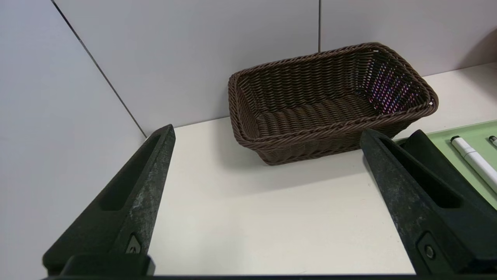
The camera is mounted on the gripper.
Not the length, the width: how wide is the brown basket?
18.8 cm
What's the real length of the brown basket, longest dimension?
29.7 cm
What distance is the brown basket from the camera at?
51.9 cm
Depth of the marker at <471, 156> from the viewer?
36.9 cm
